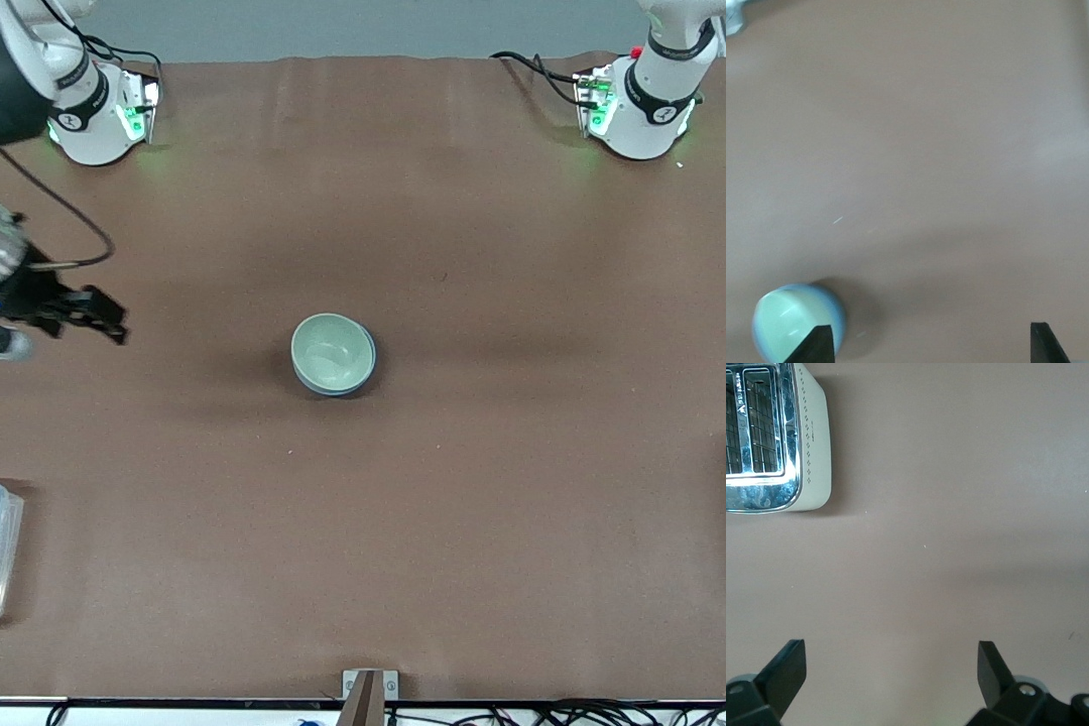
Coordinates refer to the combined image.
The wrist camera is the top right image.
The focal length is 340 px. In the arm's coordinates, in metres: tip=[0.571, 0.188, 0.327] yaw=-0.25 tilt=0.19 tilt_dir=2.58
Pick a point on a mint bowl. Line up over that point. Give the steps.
Mint bowl: pixel (787, 323)
Where the gripper would land: (987, 235)
Gap right in the picture ≈ -0.266 m
Gap up in the picture ≈ -0.114 m
Picture right, in the arm's axes = (cos(yaw), sin(yaw)) = (cos(-0.25), sin(-0.25)) = (0.969, -0.247)
Picture up, in the arm's axes = (-sin(yaw), cos(yaw)) = (0.247, 0.969)
Move = gap right * picture right + gap up * picture up = -0.266 * (0.969, -0.247) + (-0.114) * (0.247, 0.969) = (-0.286, -0.045) m
Goal = tip + move = (0.571, 0.188) + (-0.286, -0.045) = (0.285, 0.143) m
Length of the move = sqrt((-0.286)^2 + (-0.045)^2) = 0.290 m
Lined up to begin with (within 0.02 m)? 0.290 >= 0.02, so no
